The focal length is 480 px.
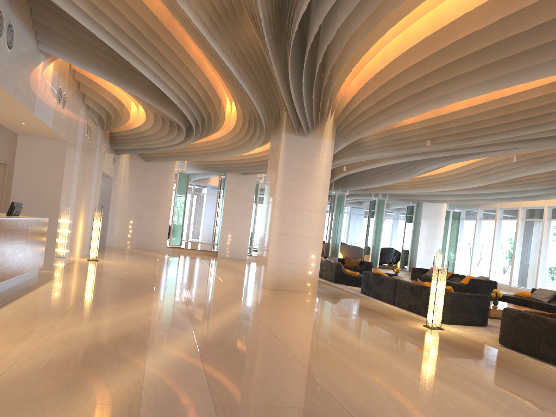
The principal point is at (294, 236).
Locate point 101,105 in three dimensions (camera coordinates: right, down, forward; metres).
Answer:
(-4.78, -3.24, 11.89)

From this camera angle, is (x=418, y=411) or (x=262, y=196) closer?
(x=418, y=411)

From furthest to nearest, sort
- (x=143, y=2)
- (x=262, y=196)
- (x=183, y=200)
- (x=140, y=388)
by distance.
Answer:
(x=262, y=196) → (x=183, y=200) → (x=143, y=2) → (x=140, y=388)

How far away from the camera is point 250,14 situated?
5793 mm

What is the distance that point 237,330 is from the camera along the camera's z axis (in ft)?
19.7

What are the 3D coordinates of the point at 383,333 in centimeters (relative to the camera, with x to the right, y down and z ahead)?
(129, 142, 701)

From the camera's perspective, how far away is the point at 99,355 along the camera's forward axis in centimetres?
429

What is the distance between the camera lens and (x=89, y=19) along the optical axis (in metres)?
5.93

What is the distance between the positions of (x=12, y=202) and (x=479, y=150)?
29.5 ft

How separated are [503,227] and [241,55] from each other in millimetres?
17289

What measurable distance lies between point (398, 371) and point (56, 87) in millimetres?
7282

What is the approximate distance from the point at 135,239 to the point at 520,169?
46.8 ft

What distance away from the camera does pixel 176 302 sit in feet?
24.8

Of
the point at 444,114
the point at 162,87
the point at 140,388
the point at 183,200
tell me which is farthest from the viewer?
the point at 183,200

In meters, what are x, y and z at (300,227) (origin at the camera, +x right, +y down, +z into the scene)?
(0.13, -0.19, 10.98)

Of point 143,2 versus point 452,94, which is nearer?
point 143,2

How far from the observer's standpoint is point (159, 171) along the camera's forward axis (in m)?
19.6

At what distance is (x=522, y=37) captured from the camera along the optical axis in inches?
218

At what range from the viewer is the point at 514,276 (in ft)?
65.0

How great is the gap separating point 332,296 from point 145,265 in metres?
5.25

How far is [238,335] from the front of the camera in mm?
5778

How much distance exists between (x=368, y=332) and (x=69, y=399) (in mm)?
4545

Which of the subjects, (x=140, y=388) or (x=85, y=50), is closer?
(x=140, y=388)
